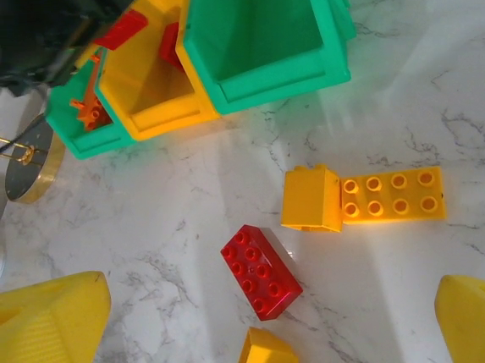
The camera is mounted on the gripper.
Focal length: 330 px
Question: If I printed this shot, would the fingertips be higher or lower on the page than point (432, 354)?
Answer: Higher.

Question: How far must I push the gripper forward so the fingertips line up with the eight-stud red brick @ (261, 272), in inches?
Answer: 4.4 in.

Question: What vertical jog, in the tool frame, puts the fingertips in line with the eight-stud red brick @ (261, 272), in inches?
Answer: 3.8 in down.

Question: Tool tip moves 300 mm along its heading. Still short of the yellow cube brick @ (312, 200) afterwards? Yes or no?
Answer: No.

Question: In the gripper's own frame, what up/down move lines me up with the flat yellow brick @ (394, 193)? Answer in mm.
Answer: 34 mm down.

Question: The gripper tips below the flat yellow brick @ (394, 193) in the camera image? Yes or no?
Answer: Yes.

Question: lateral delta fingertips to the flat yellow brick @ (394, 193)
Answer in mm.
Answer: 77 mm right.

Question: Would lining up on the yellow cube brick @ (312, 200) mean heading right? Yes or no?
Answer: Yes.

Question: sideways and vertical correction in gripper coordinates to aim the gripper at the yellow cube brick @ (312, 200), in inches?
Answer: 1.0 in right, 1.6 in down.

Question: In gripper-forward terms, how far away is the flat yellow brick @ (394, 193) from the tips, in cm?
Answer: 11.5 cm.

